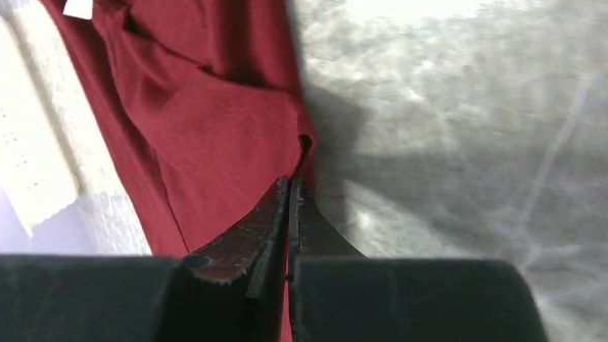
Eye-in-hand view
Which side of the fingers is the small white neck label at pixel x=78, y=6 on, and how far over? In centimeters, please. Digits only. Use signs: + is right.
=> -13.2
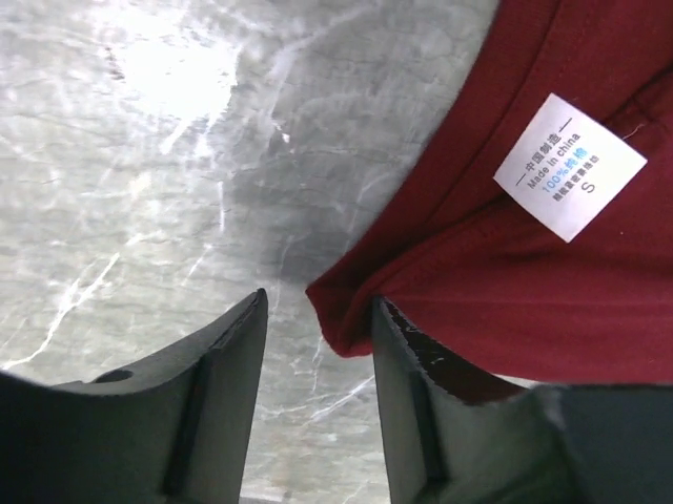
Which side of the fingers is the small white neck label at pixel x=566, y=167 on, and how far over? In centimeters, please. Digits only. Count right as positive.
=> 7.3
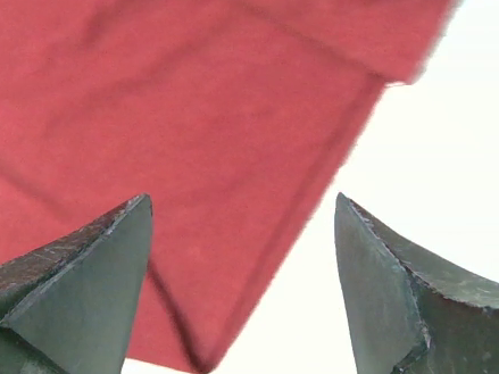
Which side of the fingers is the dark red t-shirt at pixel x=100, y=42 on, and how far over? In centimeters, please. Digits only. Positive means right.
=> -9.1
